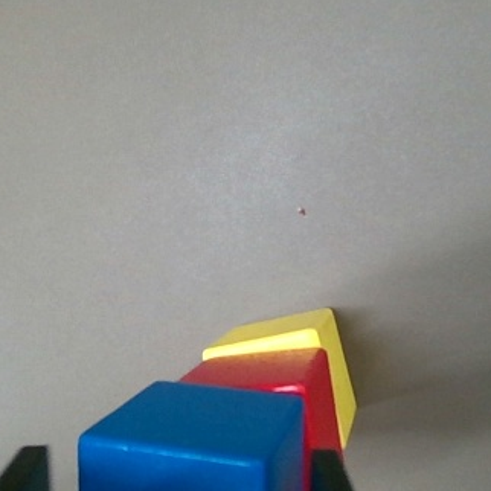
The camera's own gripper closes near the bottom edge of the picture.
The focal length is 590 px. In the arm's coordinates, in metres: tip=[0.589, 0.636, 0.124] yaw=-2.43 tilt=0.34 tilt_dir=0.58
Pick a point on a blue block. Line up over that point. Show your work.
Blue block: pixel (191, 471)
Spot straight below the gripper: (184, 476)
Offset right in the picture: about 0.015 m
Offset up in the picture: about 0.016 m
Picture right, in the arm's axes = (cos(yaw), sin(yaw)) = (cos(-2.43), sin(-2.43)) = (-0.757, -0.653)
Picture up, in the arm's axes = (-sin(yaw), cos(yaw)) = (0.653, -0.757)
Move = offset right * picture right + offset up * picture up = 0.015 * (-0.757, -0.653) + 0.016 * (0.653, -0.757) = (-0.001, -0.022) m
Goal = tip + move = (0.589, 0.636) + (-0.001, -0.022) = (0.588, 0.614) m
Distance to move = sqrt((-0.001)^2 + (-0.022)^2) = 0.022 m
Lined up before the move (within 0.02 m)? 0.022 >= 0.02, so no
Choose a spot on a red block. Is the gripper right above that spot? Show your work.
Red block: pixel (282, 372)
Spot straight below the gripper: (184, 476)
Offset right in the picture: about 0.020 m
Offset up in the picture: about 0.022 m
Picture right, in the arm's axes = (cos(yaw), sin(yaw)) = (cos(-2.43), sin(-2.43)) = (-0.757, -0.653)
Picture up, in the arm's axes = (-sin(yaw), cos(yaw)) = (0.653, -0.757)
Move = offset right * picture right + offset up * picture up = 0.020 * (-0.757, -0.653) + 0.022 * (0.653, -0.757) = (-0.001, -0.030) m
Goal = tip + move = (0.589, 0.636) + (-0.001, -0.030) = (0.588, 0.606) m
Distance to move = sqrt((-0.001)^2 + (-0.030)^2) = 0.030 m
Lined up (within 0.02 m)? 0.030 >= 0.02, so no
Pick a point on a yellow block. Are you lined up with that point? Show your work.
Yellow block: pixel (313, 328)
Spot straight below the gripper: (184, 476)
Offset right in the picture: about 0.023 m
Offset up in the picture: about 0.029 m
Picture right, in the arm's axes = (cos(yaw), sin(yaw)) = (cos(-2.43), sin(-2.43)) = (-0.757, -0.653)
Picture up, in the arm's axes = (-sin(yaw), cos(yaw)) = (0.653, -0.757)
Move = offset right * picture right + offset up * picture up = 0.023 * (-0.757, -0.653) + 0.029 * (0.653, -0.757) = (0.002, -0.037) m
Goal = tip + move = (0.589, 0.636) + (0.002, -0.037) = (0.591, 0.599) m
Distance to move = sqrt(0.002^2 + (-0.037)^2) = 0.037 m
Lined up (within 0.02 m)? 0.037 >= 0.02, so no
